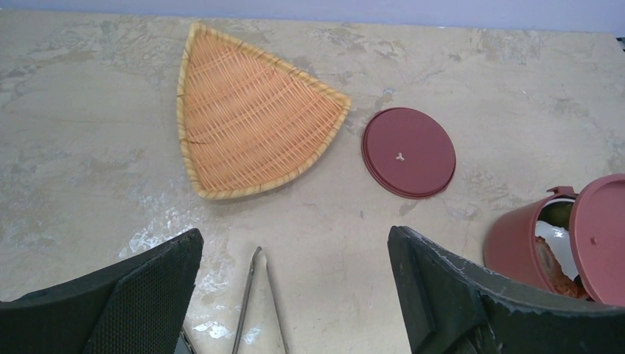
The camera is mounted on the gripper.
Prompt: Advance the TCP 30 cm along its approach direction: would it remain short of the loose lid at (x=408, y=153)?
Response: No.

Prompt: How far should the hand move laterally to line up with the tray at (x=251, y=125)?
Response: 81 mm left.

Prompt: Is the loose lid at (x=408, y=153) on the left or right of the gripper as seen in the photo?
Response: Right.

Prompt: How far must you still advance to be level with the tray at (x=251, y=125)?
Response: 260 mm.

